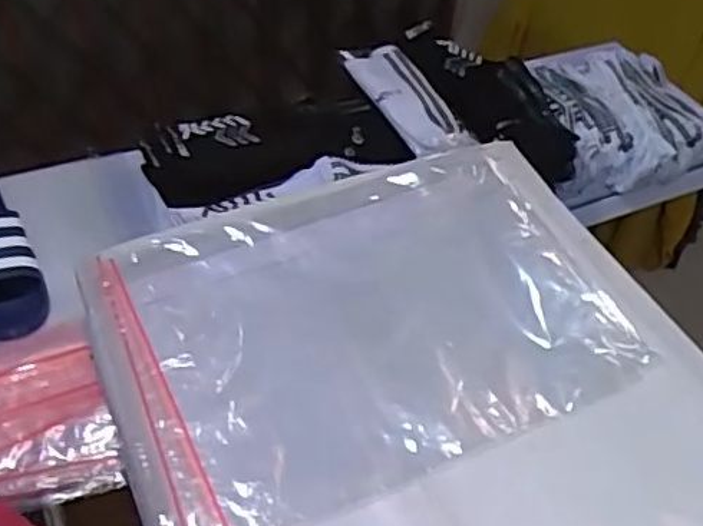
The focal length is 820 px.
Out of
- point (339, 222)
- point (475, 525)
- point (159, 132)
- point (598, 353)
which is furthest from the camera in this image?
point (159, 132)

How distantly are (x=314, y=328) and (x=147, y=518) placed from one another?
0.669ft

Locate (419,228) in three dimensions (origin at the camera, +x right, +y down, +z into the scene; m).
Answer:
(0.064, -0.032, 0.765)

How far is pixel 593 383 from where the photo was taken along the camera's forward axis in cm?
68.0

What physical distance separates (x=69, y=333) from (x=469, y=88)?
1.796ft

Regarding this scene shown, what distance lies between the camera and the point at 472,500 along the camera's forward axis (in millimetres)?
604

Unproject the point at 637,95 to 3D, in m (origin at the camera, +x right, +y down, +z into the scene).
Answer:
(0.358, -0.210, 1.019)

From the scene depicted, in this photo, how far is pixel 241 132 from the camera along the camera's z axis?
933mm

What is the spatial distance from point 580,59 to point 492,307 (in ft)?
1.634

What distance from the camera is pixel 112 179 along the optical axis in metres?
0.951

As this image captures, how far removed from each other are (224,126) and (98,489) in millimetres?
413

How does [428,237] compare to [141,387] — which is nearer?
[141,387]

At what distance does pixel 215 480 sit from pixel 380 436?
0.428ft

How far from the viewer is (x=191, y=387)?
64.7 centimetres

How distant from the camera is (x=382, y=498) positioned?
601 millimetres

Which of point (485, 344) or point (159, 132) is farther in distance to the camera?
point (159, 132)

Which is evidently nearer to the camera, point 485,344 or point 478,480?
point 478,480

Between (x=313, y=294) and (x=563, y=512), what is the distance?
0.906 ft

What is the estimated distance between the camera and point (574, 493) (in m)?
0.604

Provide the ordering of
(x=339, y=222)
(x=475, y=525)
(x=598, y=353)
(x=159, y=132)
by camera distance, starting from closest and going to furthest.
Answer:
(x=475, y=525)
(x=598, y=353)
(x=339, y=222)
(x=159, y=132)

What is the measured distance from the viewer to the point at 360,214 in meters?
0.771

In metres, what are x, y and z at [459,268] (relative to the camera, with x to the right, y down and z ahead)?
(0.098, 0.005, 0.742)

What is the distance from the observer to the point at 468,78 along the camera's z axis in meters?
1.019
